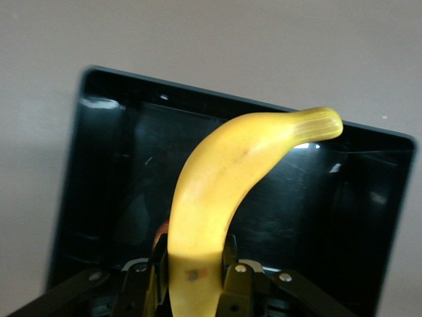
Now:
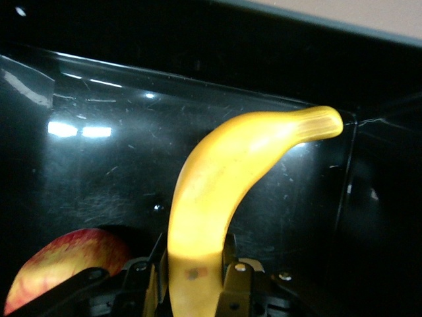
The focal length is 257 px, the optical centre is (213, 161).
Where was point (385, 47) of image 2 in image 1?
[355, 129]
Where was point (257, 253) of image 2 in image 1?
[280, 233]
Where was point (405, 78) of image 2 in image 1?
[368, 138]
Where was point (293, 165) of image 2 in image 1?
[304, 178]
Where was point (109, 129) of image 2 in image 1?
hidden
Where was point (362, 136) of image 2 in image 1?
[347, 161]
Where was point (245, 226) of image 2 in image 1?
[273, 215]
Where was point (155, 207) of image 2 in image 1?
hidden
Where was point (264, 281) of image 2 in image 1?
on the gripper
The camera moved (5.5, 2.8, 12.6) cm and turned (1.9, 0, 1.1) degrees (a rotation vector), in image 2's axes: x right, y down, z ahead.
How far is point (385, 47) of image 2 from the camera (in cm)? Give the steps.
Match in image 1: (355, 129)
Lens distortion: small
Without the rotation = (355, 129) rotated by (-1.9, 0, -1.1) degrees = (354, 135)
Parallax in y = 135 - 47 = 88 px
Pixels from centre = 135 - 161 = -26 px
Depth = (focal length · move down - pixels from centre · move ahead) / parallax = (257 · 2.8 - (-26) · 12.6) / 88 = (719.6 - (-327.6)) / 88 = 1047.2 / 88 = 11.9 cm
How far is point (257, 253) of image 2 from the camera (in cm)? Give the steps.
Match in image 1: (280, 233)
Lens distortion: small
Without the rotation = (280, 233) rotated by (-1.9, 0, -1.1) degrees = (282, 241)
Parallax in x = 282 - 257 = 25 px
Pixels from centre = 282 - 213 = 69 px
Depth = (focal length · move right - pixels from centre · move ahead) / parallax = (257 · 5.5 - 69 · 12.6) / 25 = (1413.5 - 869.4) / 25 = 544.1 / 25 = 21.8 cm
